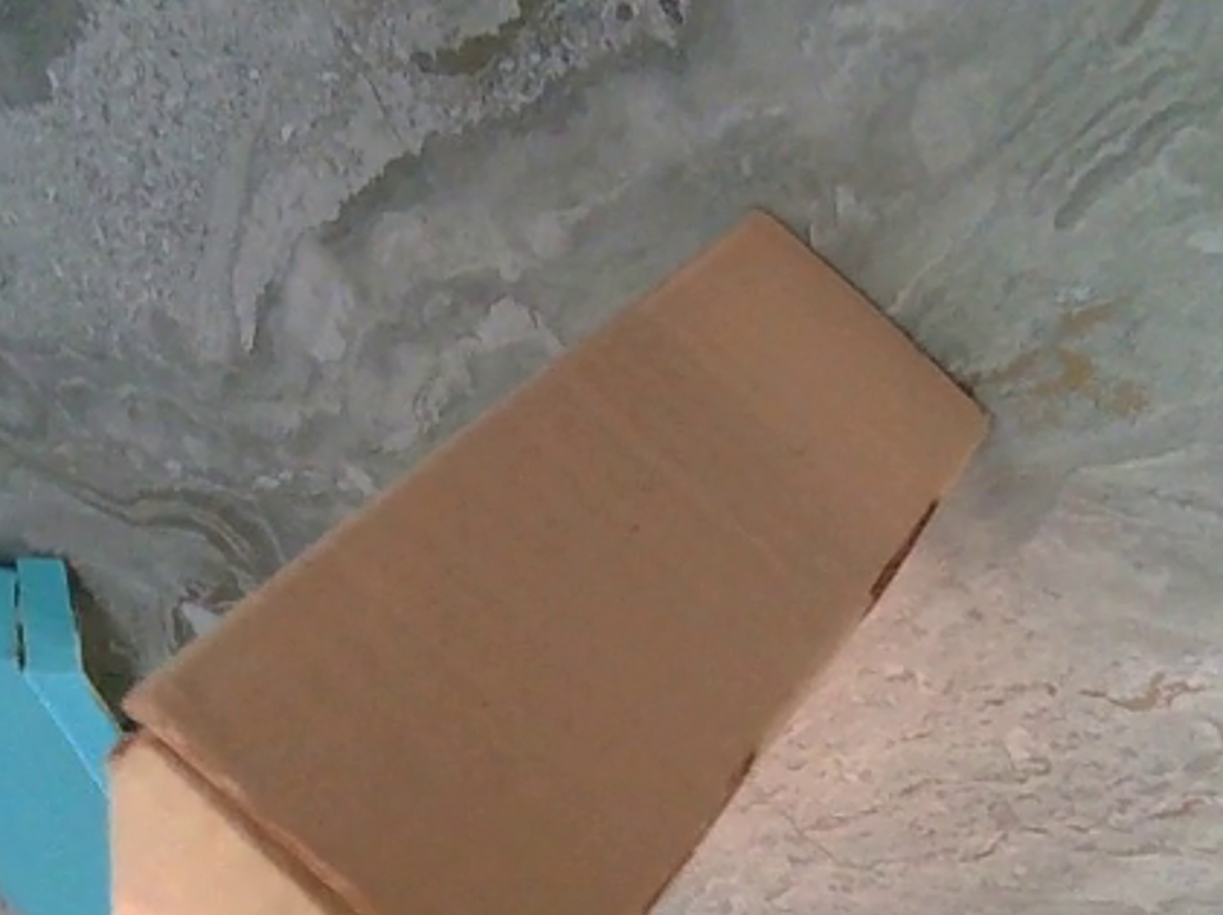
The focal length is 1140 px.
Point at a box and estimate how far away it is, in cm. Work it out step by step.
Position in the image: (411, 797)
Endpoints: (313, 549), (711, 822)
Span in pixels = sqrt((711 - 313)^2 + (822 - 549)^2) = 483 px
True span: about 4.1 cm
Depth = focal length * true span / span in pixels = 1140 * 4.1 / 483 = 9.7 cm
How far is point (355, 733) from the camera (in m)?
0.09
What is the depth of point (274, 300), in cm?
20.8
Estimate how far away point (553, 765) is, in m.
0.09
